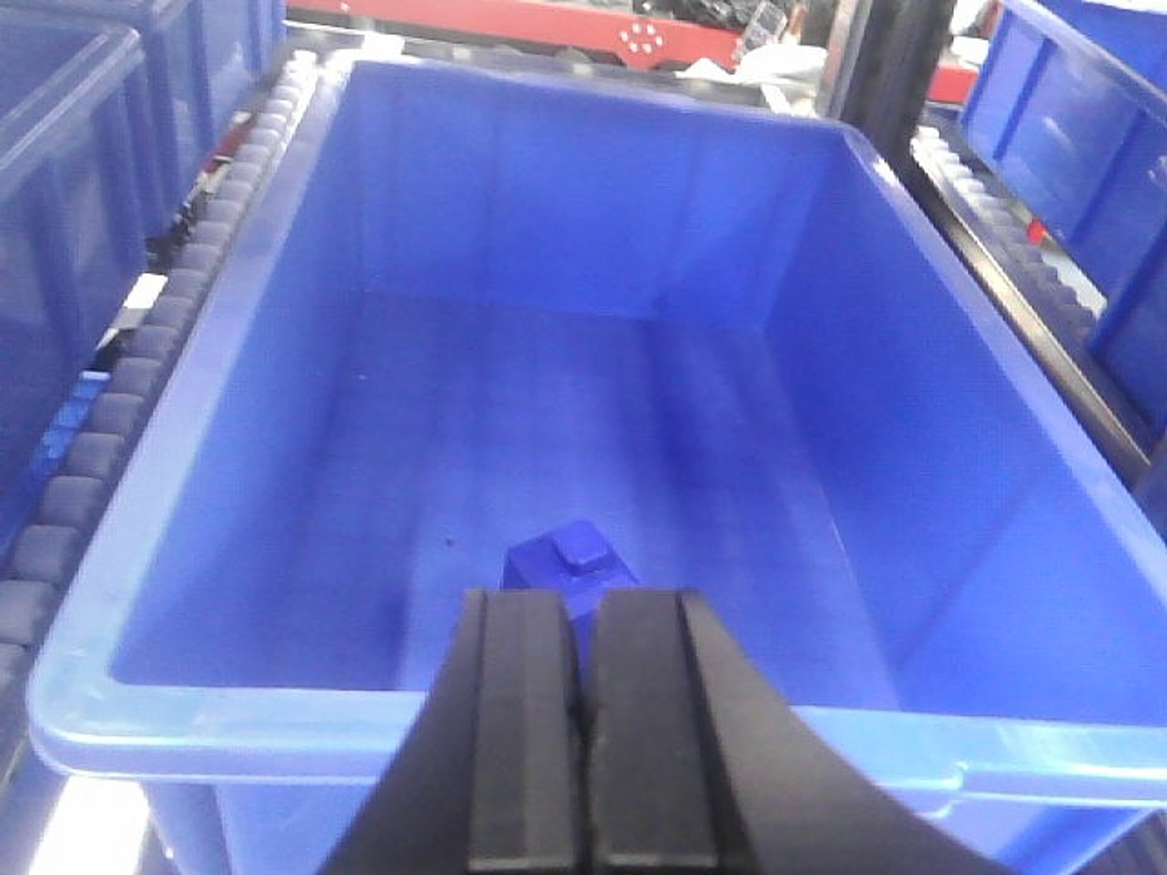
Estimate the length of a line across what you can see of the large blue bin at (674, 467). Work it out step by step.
Actual size ≈ 35.4 cm
Edge pixels: (128, 467), (1105, 467)
Size in the image = 1105 − 128 = 977 px
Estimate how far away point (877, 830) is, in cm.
6.9
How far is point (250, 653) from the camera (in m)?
0.381
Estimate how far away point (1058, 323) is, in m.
0.681
